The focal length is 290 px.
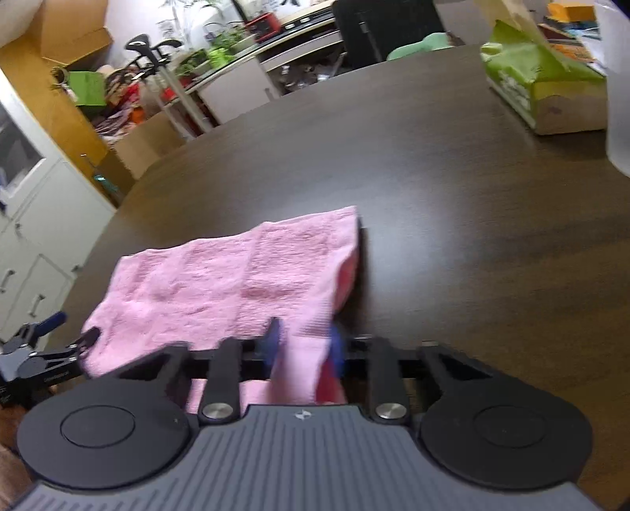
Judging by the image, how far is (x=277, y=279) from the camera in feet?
0.609

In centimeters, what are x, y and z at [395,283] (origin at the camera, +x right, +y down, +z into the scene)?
(5.3, 1.6, 17.0)

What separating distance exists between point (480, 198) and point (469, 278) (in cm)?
6.7

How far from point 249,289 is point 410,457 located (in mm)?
161

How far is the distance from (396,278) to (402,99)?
0.261 m

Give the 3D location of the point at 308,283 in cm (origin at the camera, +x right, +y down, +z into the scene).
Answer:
(0.1, 1.6, 17.3)

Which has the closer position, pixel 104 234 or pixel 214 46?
pixel 104 234

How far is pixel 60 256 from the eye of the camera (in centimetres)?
93.8

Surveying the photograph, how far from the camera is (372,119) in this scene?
308 mm

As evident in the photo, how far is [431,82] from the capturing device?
12.36 inches

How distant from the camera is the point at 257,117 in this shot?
507 millimetres

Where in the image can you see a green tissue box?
[543,90]

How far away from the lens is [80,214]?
1053 millimetres

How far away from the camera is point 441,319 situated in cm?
14.3

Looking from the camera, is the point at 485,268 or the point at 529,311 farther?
the point at 485,268

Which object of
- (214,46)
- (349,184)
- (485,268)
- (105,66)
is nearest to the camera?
(485,268)

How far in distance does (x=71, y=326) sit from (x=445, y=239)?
531mm

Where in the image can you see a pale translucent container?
(618, 98)

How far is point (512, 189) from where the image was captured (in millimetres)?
167
